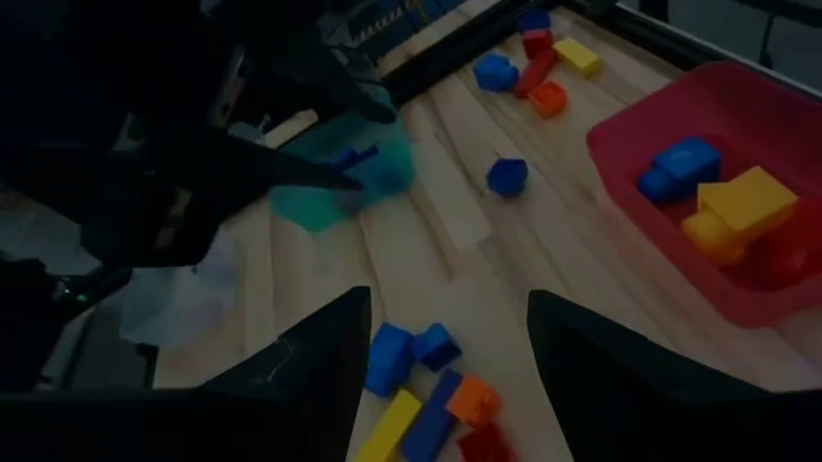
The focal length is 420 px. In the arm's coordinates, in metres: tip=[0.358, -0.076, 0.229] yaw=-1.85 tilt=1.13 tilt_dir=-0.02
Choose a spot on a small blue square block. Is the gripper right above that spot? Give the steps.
Small blue square block: pixel (389, 353)
Spot straight below the gripper: below the picture
Error right in the picture ≈ -0.141 m
Error up in the picture ≈ 0.096 m
Picture right, in the arm's axes = (cos(yaw), sin(yaw)) = (cos(-1.85), sin(-1.85)) = (-0.276, -0.961)
Picture up, in the arm's axes = (-sin(yaw), cos(yaw)) = (0.961, -0.276)
Move = error right × picture right + error up × picture up = -0.141 × (-0.276, -0.961) + 0.096 × (0.961, -0.276) = (0.131, 0.109) m
Target = tip + move = (0.358, -0.076) + (0.131, 0.109) = (0.489, 0.033) m
Distance to move = √(0.131² + 0.109²) = 0.170 m
Lined up (within 0.02 m)? 0.170 ≥ 0.02, so no
